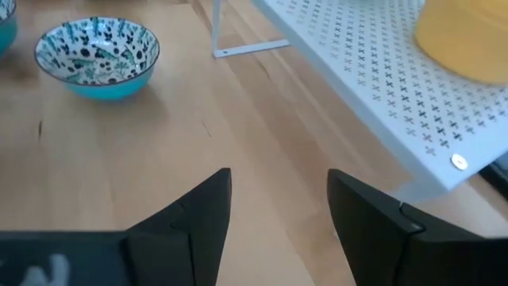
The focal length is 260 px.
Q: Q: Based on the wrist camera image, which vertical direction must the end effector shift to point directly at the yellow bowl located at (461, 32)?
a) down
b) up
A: b) up
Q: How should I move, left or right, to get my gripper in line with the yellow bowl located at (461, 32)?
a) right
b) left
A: a) right
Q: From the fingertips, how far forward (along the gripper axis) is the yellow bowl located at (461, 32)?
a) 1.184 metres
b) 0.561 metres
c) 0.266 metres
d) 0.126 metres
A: d) 0.126 metres
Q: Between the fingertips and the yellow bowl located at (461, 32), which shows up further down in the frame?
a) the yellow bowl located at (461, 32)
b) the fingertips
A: b) the fingertips
